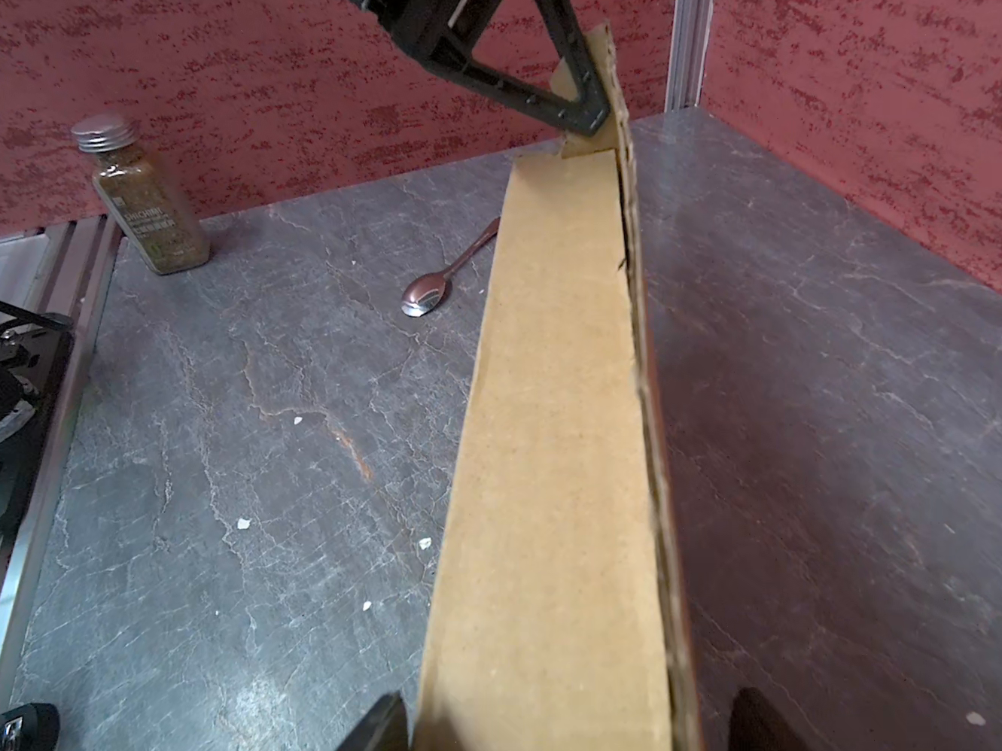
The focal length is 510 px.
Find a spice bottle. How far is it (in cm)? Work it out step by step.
Location: (145, 203)
Opposite edges: (110, 214), (166, 175)
Size in pixels = sqrt((166 - 110)^2 + (214 - 175)^2) = 68 px
Actual size ≈ 5.6 cm
Distance = focal length * actual size / size in pixels = 510 * 5.6 / 68 = 42.0 cm
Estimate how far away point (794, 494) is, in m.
0.311
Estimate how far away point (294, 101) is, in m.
0.565
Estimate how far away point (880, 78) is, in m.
0.487
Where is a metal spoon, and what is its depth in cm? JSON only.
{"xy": [427, 290], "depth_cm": 44.4}
